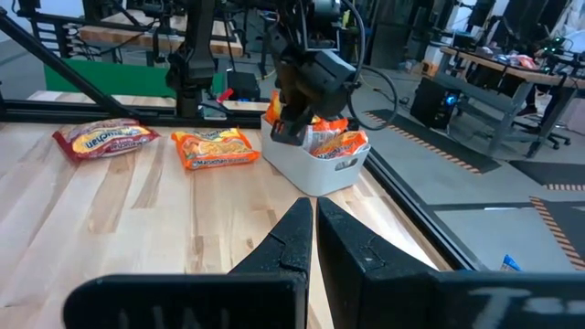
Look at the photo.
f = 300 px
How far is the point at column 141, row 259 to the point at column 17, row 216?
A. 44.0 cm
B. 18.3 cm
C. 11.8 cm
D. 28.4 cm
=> B
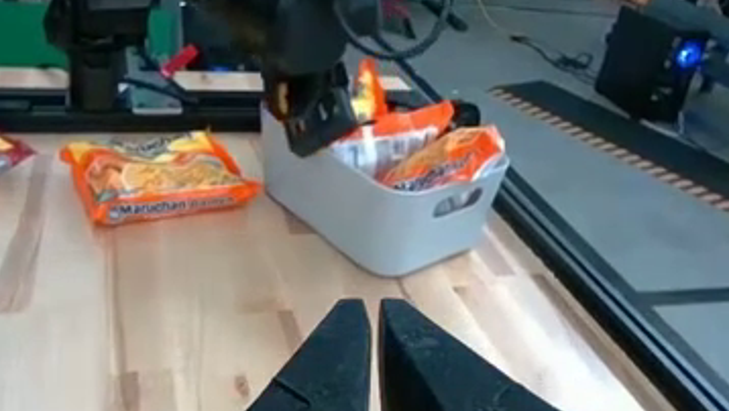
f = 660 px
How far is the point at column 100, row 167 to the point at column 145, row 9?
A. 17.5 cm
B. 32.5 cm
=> A
